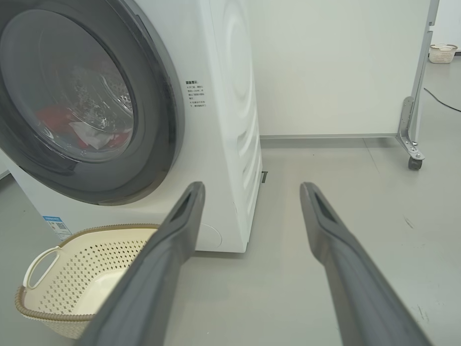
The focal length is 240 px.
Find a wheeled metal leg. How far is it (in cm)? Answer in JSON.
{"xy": [402, 136], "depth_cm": 90.1}
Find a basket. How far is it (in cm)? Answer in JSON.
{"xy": [60, 302], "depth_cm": 51.7}
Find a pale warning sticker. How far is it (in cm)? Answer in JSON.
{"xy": [54, 221], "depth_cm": 66.2}
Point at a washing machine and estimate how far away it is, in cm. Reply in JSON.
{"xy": [104, 72], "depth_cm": 42.8}
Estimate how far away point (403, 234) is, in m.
0.607
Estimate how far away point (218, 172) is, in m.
0.471
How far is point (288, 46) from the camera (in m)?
0.812
